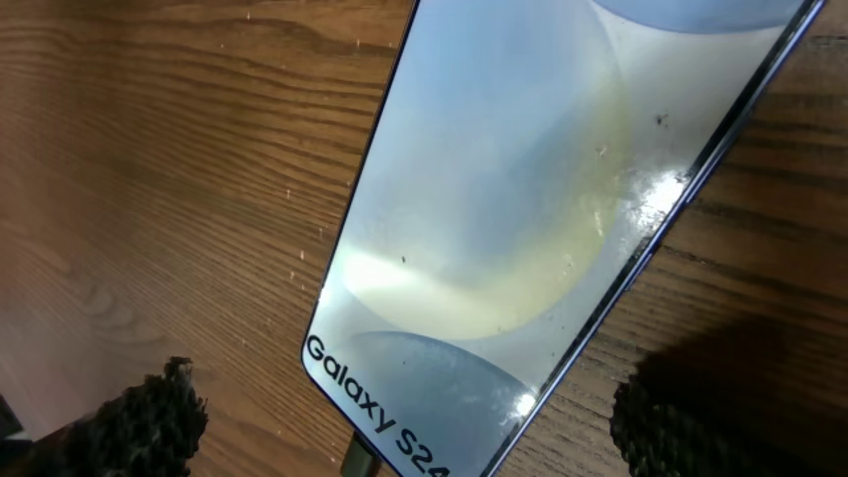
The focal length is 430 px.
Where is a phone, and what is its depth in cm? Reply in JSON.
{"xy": [563, 114], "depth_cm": 8.8}
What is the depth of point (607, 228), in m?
0.087
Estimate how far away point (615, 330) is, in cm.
9.8
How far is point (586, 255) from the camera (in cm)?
9.0
